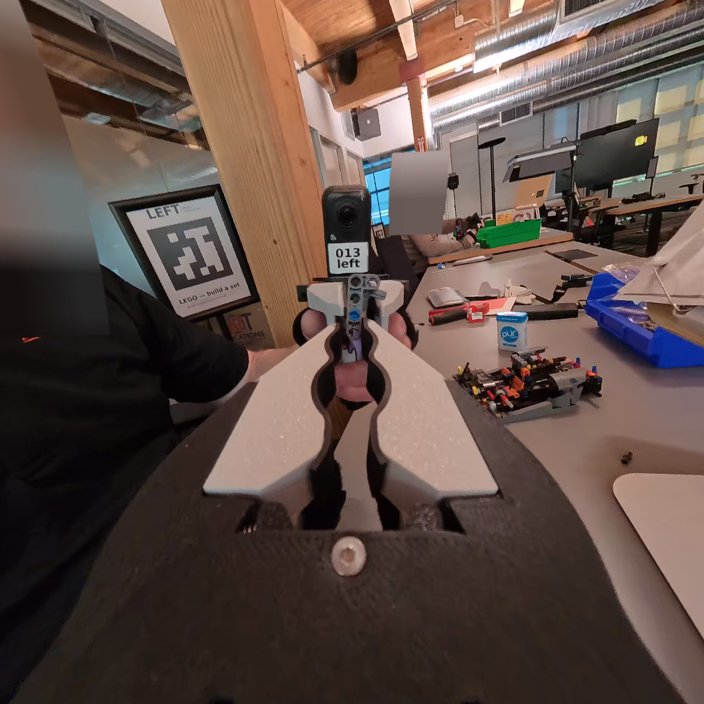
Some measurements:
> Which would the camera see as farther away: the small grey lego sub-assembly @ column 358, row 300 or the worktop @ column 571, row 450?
The worktop
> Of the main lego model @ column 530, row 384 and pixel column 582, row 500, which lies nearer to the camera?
Pixel column 582, row 500
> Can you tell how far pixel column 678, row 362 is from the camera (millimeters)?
~413mm
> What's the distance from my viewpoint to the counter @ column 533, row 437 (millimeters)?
~358mm
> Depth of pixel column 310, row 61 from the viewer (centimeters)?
~378.7cm
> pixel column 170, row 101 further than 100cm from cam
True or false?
True
